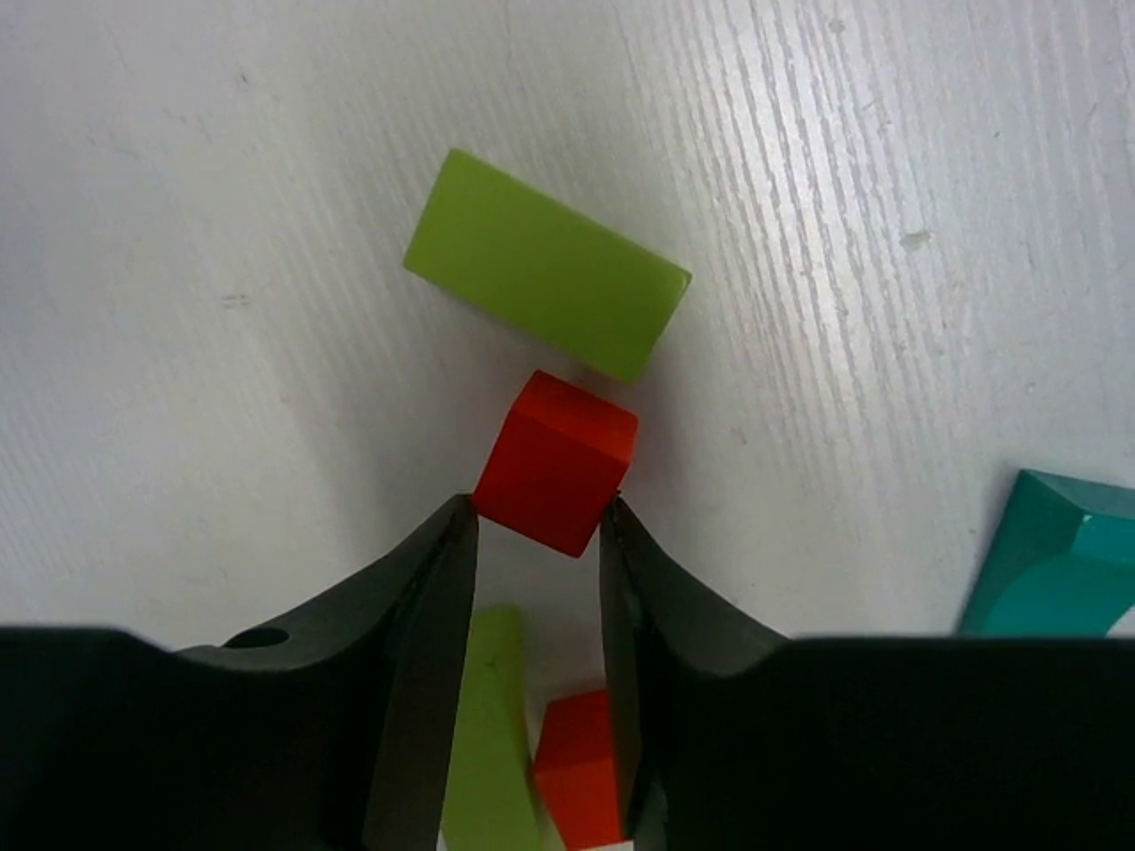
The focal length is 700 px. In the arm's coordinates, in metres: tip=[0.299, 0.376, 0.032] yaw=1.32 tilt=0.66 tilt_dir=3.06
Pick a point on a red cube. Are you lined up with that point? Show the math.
Red cube: pixel (557, 465)
Going straight down, the gripper lands at: (538, 513)
Offset right in the image ≈ 0.006 m
Offset up in the image ≈ 0.014 m
Image right, in the arm's axes = (cos(yaw), sin(yaw)) = (cos(1.32), sin(1.32)) = (0.248, 0.969)
Image up, in the arm's axes = (-sin(yaw), cos(yaw)) = (-0.969, 0.248)
Move = offset right × image right + offset up × image up = 0.006 × (0.248, 0.969) + 0.014 × (-0.969, 0.248) = (-0.012, 0.009) m
Goal = tip + move = (0.299, 0.376) + (-0.012, 0.009) = (0.287, 0.385) m
Length of the move = √((-0.012)² + 0.009²) = 0.015 m
Lined up (within 0.02 m)? 0.015 < 0.02, so yes
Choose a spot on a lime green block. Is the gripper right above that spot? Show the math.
Lime green block: pixel (515, 252)
Going straight down, the gripper lands at: (538, 513)
Offset right in the image ≈ -0.002 m
Offset up in the image ≈ 0.053 m
Image right, in the arm's axes = (cos(yaw), sin(yaw)) = (cos(1.32), sin(1.32)) = (0.248, 0.969)
Image up, in the arm's axes = (-sin(yaw), cos(yaw)) = (-0.969, 0.248)
Move = offset right × image right + offset up × image up = -0.002 × (0.248, 0.969) + 0.053 × (-0.969, 0.248) = (-0.052, 0.011) m
Goal = tip + move = (0.299, 0.376) + (-0.052, 0.011) = (0.247, 0.387) m
Length of the move = √((-0.052)² + 0.011²) = 0.053 m
Lined up (within 0.02 m)? 0.053 ≥ 0.02, so no
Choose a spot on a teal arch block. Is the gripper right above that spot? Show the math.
Teal arch block: pixel (1057, 571)
Going straight down, the gripper lands at: (538, 513)
Offset right in the image ≈ 0.105 m
Offset up in the image ≈ -0.007 m
Image right, in the arm's axes = (cos(yaw), sin(yaw)) = (cos(1.32), sin(1.32)) = (0.248, 0.969)
Image up, in the arm's axes = (-sin(yaw), cos(yaw)) = (-0.969, 0.248)
Move = offset right × image right + offset up × image up = 0.105 × (0.248, 0.969) + (-0.007) × (-0.969, 0.248) = (0.033, 0.100) m
Goal = tip + move = (0.299, 0.376) + (0.033, 0.100) = (0.332, 0.476) m
Length of the move = √(0.033² + 0.100²) = 0.105 m
Lined up (within 0.02 m)? 0.105 ≥ 0.02, so no
